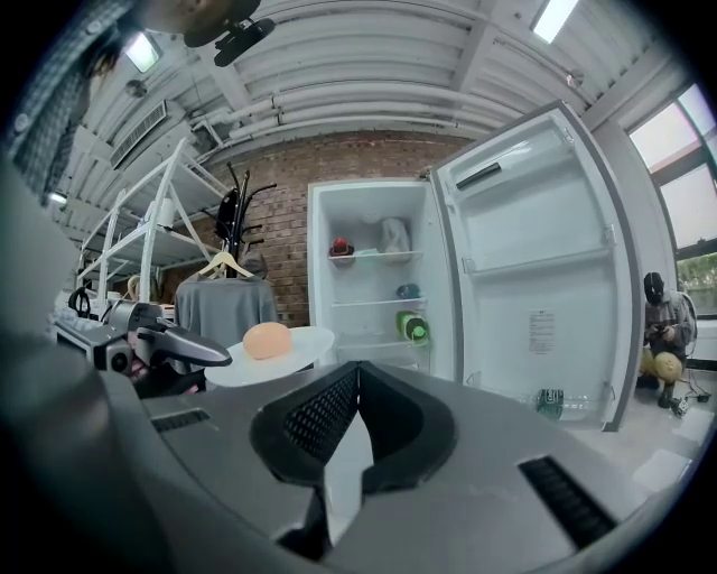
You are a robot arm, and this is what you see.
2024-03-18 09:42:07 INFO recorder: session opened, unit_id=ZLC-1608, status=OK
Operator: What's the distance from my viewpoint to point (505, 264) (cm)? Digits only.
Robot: 33.9
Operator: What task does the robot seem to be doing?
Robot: Probably putting food into a refrigerator, or taking it out
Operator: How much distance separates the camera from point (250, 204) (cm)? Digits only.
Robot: 120.4
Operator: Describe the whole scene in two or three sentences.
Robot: A wide fisheye view looks past a grey and black gripper toward an open, mostly empty white refrigerator standing against a brick wall. To the left are a white plate holding a rounded, peach-coloured item, another gripper, a grey garment on a hanger and a white metal shelf. A person is crouching or sitting on the right near a window, and white pipes run along the ceiling.
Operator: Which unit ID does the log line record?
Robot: ZLC-1608
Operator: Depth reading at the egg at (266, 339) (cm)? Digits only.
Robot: 17.3
